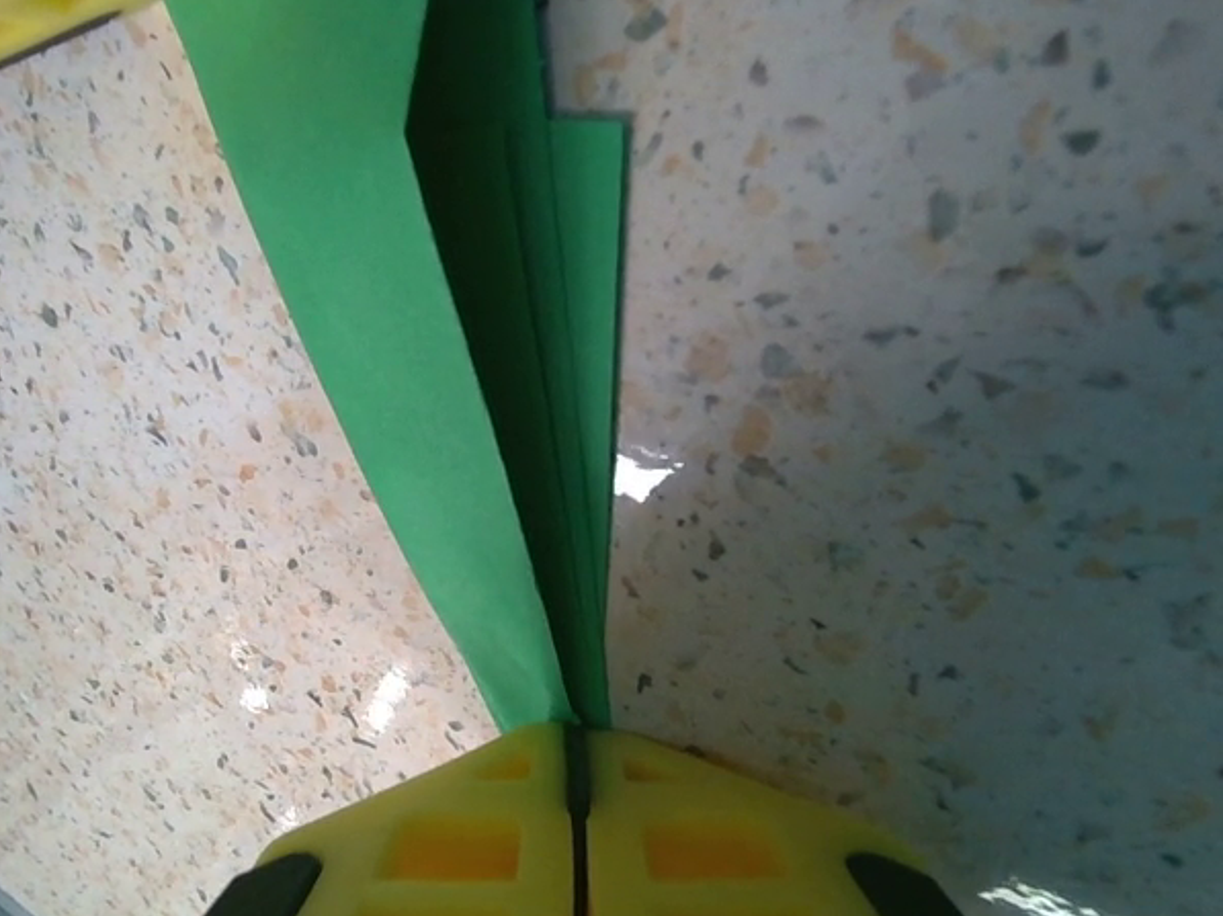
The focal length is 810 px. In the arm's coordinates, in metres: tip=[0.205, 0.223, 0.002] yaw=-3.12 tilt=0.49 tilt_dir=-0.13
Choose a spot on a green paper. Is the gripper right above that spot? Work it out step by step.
Green paper: at (425, 242)
Where the gripper would land: (585, 765)
Offset right in the image ~ -0.014 m
Offset up in the image ~ 0.059 m
Image right, in the arm's axes = (cos(yaw), sin(yaw)) = (cos(-3.12), sin(-3.12)) = (-1.000, -0.022)
Image up, in the arm's axes = (-sin(yaw), cos(yaw)) = (0.022, -1.000)
Move = offset right * image right + offset up * image up = -0.014 * (-1.000, -0.022) + 0.059 * (0.022, -1.000) = (0.015, -0.059) m
Target = tip + move = (0.205, 0.223) + (0.015, -0.059) = (0.220, 0.164) m
Distance to move = sqrt(0.015**2 + (-0.059)**2) = 0.061 m
Lined up (within 0.02 m)? 0.061 >= 0.02, so no
